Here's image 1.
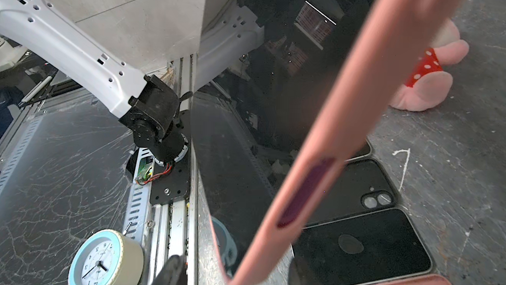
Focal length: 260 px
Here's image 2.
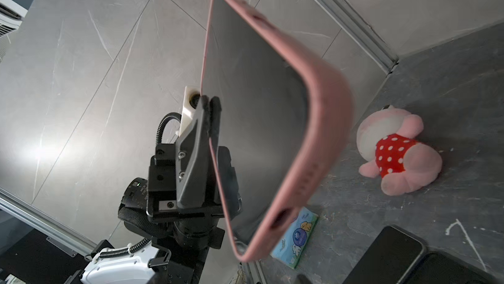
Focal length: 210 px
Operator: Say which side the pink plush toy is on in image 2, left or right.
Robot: right
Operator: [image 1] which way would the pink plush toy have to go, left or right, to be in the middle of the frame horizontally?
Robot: left
